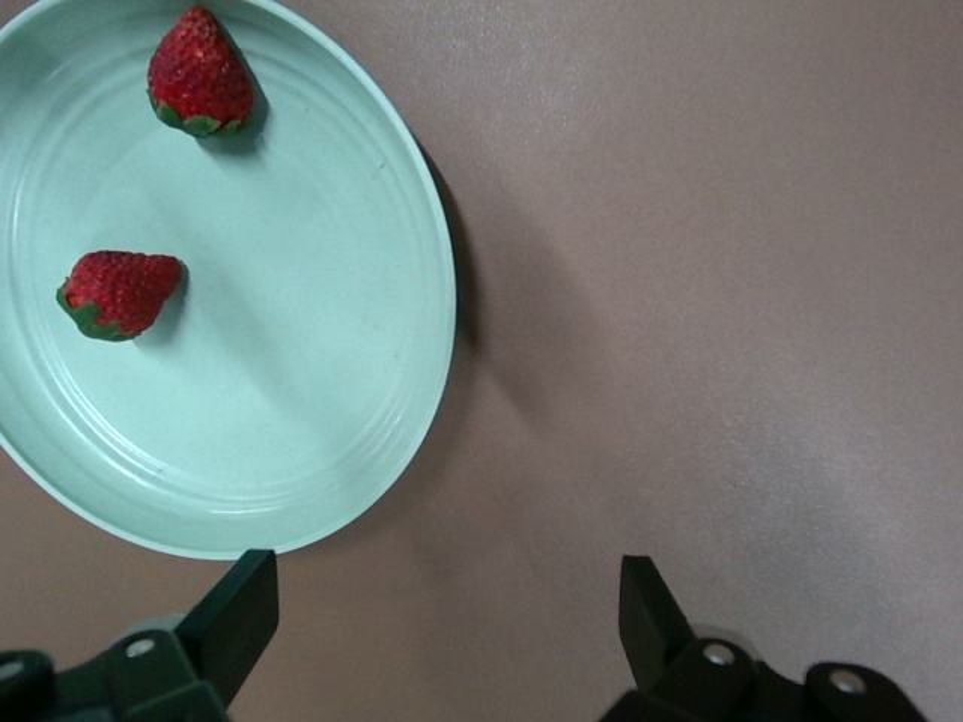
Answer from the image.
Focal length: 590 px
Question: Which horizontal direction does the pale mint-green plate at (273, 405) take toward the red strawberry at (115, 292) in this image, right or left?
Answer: Left.

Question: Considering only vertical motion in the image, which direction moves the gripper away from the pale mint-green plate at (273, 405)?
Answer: Down.

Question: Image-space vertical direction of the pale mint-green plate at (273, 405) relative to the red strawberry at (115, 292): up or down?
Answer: Down.

